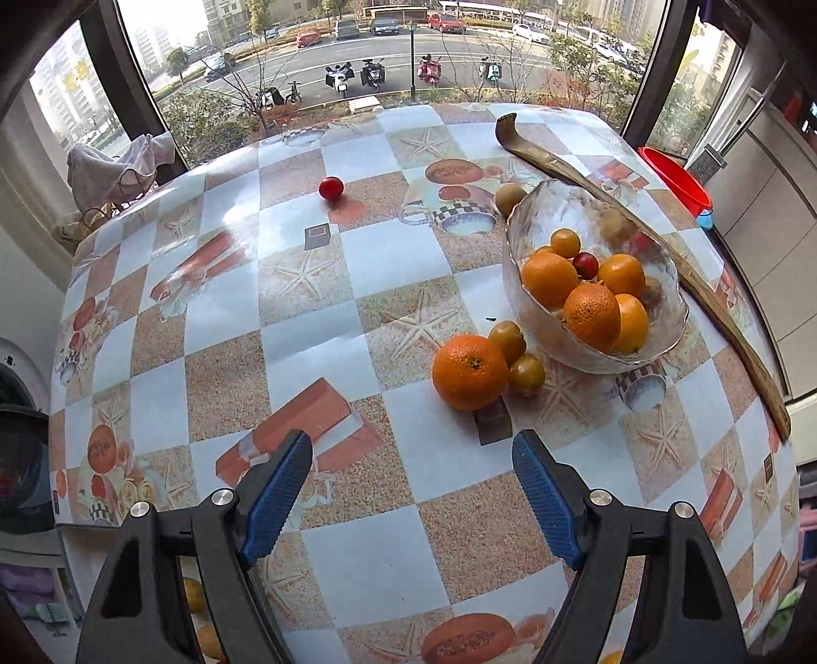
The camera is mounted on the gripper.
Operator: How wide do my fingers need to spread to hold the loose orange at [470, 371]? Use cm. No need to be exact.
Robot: 4
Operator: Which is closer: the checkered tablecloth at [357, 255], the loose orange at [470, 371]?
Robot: loose orange
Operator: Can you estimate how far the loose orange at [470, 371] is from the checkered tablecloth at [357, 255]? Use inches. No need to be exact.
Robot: 5
